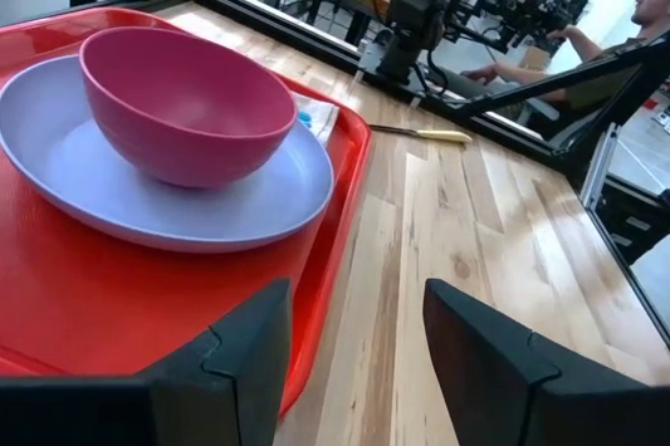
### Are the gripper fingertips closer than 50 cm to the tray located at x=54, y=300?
yep

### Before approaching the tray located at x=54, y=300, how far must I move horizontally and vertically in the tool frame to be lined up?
left: 15.9 cm, down: 5.7 cm

